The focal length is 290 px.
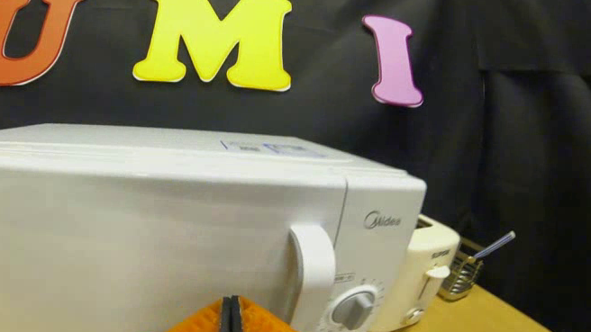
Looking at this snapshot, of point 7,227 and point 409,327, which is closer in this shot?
point 7,227

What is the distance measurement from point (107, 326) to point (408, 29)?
36.67 inches

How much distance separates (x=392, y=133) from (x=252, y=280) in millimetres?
639

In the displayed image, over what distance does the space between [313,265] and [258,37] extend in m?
0.61

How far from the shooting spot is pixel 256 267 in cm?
15.8

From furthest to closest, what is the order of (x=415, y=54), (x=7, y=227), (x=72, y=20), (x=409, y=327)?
(x=415, y=54) → (x=72, y=20) → (x=409, y=327) → (x=7, y=227)

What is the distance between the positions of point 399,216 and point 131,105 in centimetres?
54.3

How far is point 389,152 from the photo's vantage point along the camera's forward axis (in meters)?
0.71

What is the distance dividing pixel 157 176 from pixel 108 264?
0.221ft

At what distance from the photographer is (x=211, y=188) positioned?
0.14 meters

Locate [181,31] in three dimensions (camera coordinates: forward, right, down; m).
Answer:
(0.532, -0.233, -0.343)

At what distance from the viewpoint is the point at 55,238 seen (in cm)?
11.2

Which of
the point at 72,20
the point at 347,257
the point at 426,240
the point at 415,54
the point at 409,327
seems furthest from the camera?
the point at 415,54

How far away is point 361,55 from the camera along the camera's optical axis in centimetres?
67.4

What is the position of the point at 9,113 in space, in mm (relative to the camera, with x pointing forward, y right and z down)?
(366, -583, -137)

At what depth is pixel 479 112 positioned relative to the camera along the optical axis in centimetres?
79.5

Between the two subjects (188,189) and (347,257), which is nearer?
(188,189)

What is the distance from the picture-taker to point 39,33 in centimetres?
37.4

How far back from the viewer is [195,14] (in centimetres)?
54.0

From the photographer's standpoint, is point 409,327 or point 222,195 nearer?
point 222,195

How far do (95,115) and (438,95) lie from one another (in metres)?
0.87

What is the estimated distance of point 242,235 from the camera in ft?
0.49

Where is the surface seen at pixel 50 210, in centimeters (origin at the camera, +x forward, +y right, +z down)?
(10.9, -12.7, 2.7)
